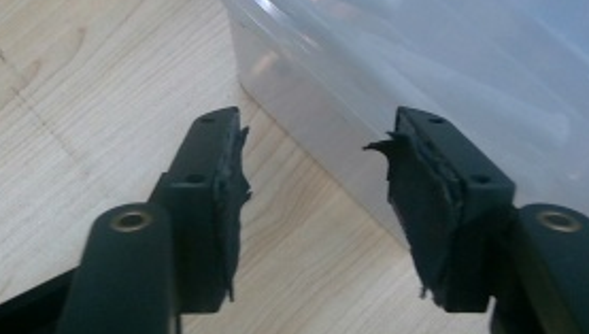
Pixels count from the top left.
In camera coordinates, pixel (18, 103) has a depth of 26.6 centimeters.
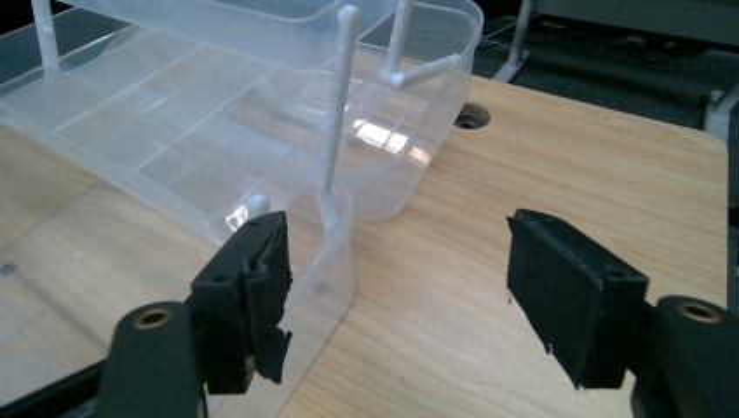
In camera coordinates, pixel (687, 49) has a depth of 164.3 centimeters.
